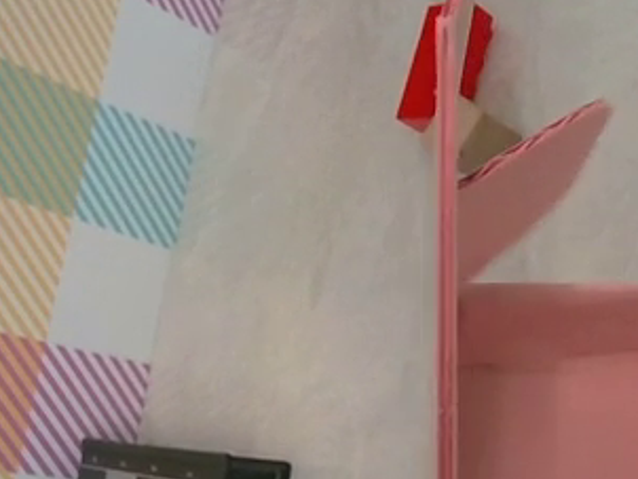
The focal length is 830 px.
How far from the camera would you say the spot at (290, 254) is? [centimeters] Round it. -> 53 cm.
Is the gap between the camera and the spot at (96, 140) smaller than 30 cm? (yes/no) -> No.
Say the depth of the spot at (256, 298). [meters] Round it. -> 0.54 m.
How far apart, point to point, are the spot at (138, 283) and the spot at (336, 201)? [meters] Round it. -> 0.20 m.
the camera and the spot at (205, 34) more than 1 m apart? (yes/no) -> No.
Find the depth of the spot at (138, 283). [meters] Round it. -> 0.63 m.
